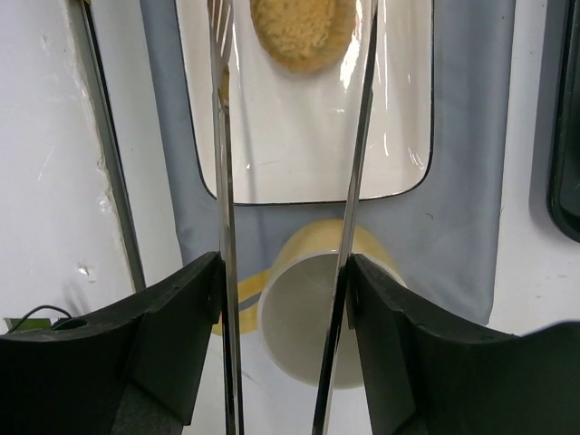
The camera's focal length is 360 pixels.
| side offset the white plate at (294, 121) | 0.3 centimeters right |
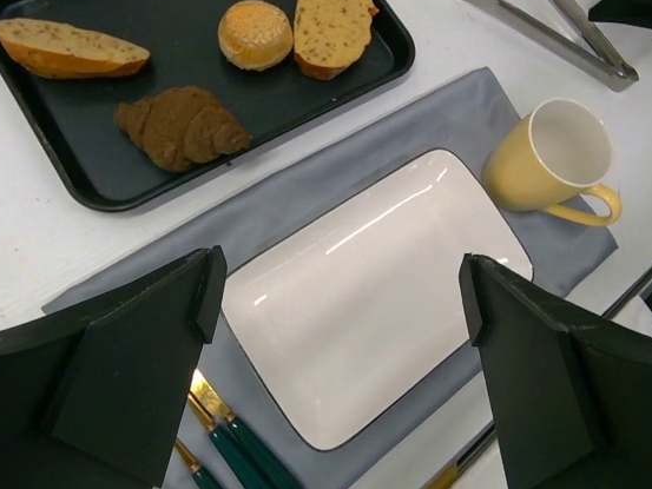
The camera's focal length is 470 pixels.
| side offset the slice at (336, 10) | 1.9 centimeters left |
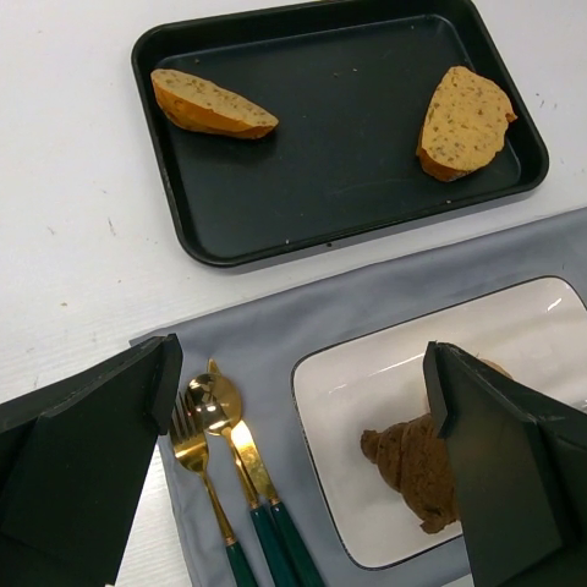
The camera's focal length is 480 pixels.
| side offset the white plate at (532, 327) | 17.8 centimeters right |
